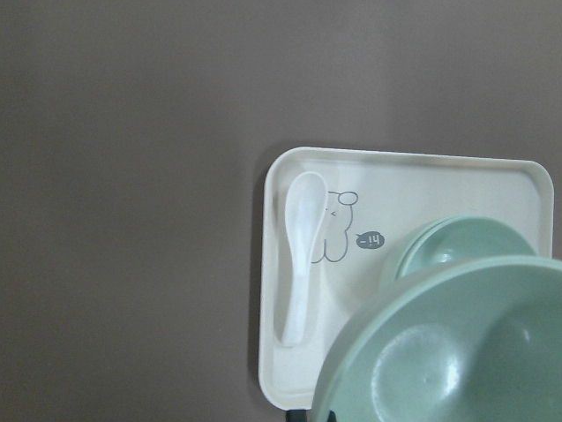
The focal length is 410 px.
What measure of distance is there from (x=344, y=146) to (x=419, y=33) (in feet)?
0.428

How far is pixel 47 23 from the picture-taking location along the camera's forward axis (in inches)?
11.28

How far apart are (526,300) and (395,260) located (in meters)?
0.161

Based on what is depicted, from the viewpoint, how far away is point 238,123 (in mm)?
327

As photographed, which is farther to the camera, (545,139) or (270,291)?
(545,139)

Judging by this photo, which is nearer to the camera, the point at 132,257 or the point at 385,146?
the point at 132,257

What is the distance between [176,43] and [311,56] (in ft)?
0.360

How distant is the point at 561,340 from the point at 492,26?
13.08 inches

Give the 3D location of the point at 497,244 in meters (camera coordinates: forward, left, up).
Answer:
(0.366, -0.193, -0.030)

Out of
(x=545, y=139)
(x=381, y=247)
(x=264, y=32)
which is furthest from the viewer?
(x=545, y=139)

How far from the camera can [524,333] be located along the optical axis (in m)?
0.190

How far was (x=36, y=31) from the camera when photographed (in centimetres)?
28.5

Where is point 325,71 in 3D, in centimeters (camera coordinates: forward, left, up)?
(34.8, -3.8, 11.9)

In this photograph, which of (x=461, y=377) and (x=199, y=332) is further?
(x=199, y=332)

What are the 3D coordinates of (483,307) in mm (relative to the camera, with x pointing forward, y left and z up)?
(189, -94, -45)

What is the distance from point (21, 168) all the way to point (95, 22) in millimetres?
116

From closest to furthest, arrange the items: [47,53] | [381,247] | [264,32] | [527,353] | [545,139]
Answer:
[527,353] → [47,53] → [264,32] → [381,247] → [545,139]

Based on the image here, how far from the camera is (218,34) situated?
322 mm

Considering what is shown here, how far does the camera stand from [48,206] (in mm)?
288

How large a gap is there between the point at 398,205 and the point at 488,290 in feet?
0.620

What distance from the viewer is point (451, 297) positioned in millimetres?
186

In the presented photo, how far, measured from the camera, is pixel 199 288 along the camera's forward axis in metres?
0.319

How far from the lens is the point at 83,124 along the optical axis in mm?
294
